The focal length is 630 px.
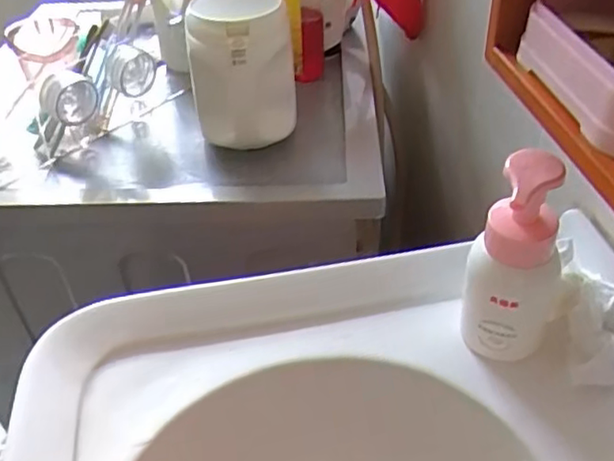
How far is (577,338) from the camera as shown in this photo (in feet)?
1.527

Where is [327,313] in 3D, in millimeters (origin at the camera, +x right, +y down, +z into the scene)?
(17, 68, 516)

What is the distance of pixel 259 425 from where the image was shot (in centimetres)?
45.5

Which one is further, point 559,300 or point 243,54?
point 243,54

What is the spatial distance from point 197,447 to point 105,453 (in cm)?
6.3

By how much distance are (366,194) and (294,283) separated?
0.644 ft

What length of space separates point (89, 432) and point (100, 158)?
43.0cm

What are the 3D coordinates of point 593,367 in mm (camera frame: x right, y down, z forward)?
(205, 99, 452)

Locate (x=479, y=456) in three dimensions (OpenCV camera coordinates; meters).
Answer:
(0.123, 0.161, 0.449)

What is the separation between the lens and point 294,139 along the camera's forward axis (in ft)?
2.649

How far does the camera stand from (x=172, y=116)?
34.30 inches

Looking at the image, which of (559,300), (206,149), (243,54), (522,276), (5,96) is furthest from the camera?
(5,96)

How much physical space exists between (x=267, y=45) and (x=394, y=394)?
1.322 feet

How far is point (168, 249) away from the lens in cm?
73.0

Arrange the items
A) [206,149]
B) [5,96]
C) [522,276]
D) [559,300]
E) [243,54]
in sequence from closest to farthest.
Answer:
[522,276], [559,300], [243,54], [206,149], [5,96]

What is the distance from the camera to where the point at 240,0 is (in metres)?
0.700

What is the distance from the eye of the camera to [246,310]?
52.0cm

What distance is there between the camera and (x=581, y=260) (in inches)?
20.07

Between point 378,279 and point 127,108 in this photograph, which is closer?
point 378,279

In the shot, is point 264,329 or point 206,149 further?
point 206,149

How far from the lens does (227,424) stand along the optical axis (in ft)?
1.482

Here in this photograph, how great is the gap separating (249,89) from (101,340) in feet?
1.064

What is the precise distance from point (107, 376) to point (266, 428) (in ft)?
0.430
